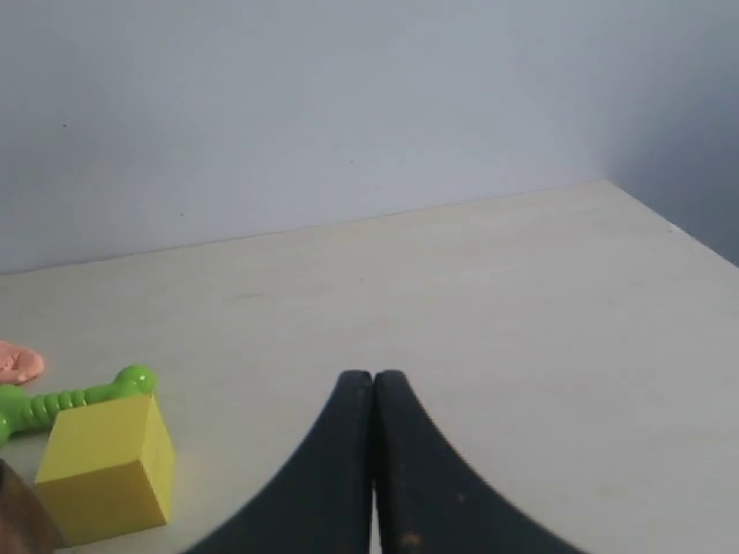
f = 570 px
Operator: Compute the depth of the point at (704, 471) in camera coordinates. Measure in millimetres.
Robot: The distance from the camera to the point at (704, 471) is 359 millimetres.
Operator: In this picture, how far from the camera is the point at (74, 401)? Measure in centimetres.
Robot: The distance between the lens and the point at (74, 401) is 44.1 centimetres.
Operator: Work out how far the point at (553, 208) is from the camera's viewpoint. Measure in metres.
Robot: Relative to the camera, the point at (553, 208) sits at a depth of 0.701 metres.
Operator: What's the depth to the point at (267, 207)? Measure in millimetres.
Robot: Relative to the camera, the point at (267, 207) sits at a depth of 705 millimetres.
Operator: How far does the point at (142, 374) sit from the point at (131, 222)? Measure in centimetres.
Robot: Taking depth into account, the point at (131, 222) and the point at (142, 374) are 28.5 centimetres apart.
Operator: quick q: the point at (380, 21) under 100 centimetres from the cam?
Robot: Yes
